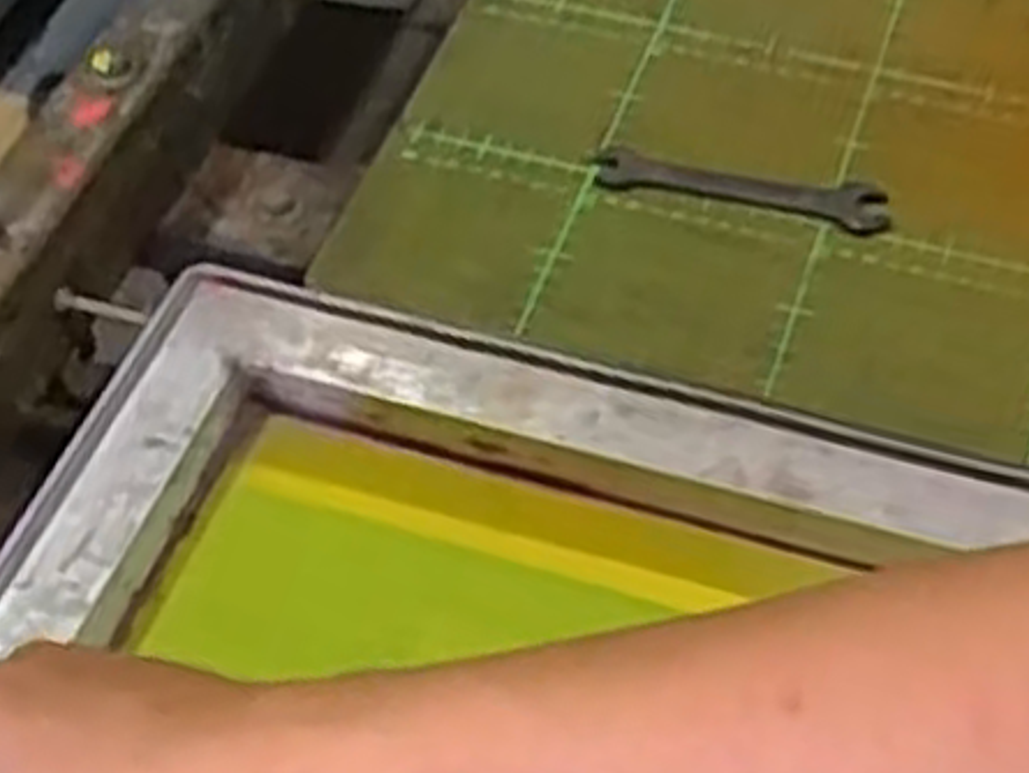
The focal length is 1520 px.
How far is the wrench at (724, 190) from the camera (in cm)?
64.7
